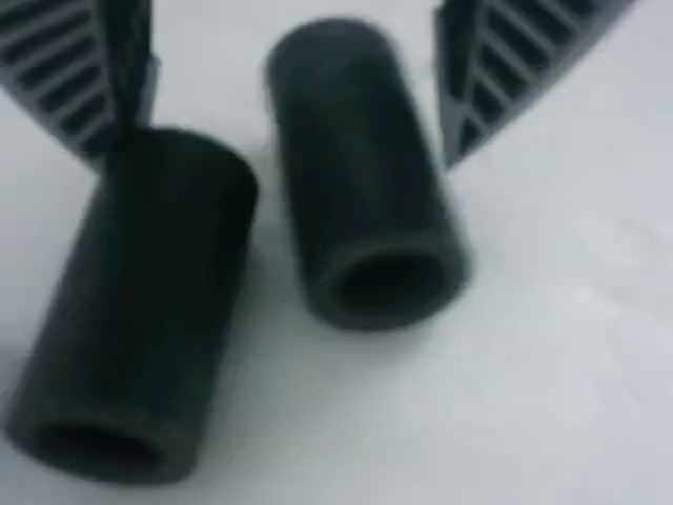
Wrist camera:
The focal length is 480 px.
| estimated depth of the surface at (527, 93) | 0.078 m. |
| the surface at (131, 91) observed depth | 0.086 m. |
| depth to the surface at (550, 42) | 0.070 m. |
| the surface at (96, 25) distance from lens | 0.074 m. |
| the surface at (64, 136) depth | 0.083 m. |
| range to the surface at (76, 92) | 0.081 m. |
